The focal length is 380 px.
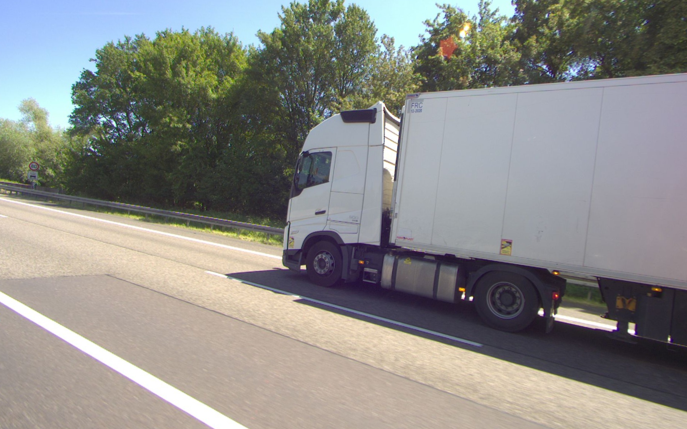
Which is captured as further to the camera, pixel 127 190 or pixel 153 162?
pixel 127 190

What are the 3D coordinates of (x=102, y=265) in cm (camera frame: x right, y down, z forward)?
(-497, 101, 789)

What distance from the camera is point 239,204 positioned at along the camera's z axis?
25.0 m

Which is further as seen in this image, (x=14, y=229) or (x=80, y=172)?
(x=80, y=172)

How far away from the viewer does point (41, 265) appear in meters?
7.12

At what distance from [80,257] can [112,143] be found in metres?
33.4

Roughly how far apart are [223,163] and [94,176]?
59.6 ft

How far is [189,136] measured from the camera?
1161 inches

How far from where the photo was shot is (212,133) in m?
31.4

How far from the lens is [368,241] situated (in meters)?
7.69

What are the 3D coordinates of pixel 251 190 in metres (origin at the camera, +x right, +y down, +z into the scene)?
(-5.91, -1.48, 24.47)

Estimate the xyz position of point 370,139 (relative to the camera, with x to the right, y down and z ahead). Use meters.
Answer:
(0.55, -1.50, 7.89)

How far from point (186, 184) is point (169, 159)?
2.21m

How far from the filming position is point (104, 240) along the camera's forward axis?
38.5 feet

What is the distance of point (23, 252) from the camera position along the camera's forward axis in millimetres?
8296

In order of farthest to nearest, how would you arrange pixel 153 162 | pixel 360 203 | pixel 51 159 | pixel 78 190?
pixel 51 159 → pixel 78 190 → pixel 153 162 → pixel 360 203

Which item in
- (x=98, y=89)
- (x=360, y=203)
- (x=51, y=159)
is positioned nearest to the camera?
(x=360, y=203)

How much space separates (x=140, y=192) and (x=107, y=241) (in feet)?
72.0

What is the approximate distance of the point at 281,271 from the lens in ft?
31.8

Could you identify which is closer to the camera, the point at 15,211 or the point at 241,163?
the point at 15,211

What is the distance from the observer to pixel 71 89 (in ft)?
116

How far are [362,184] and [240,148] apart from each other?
79.9 feet

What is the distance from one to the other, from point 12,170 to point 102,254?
58.3m
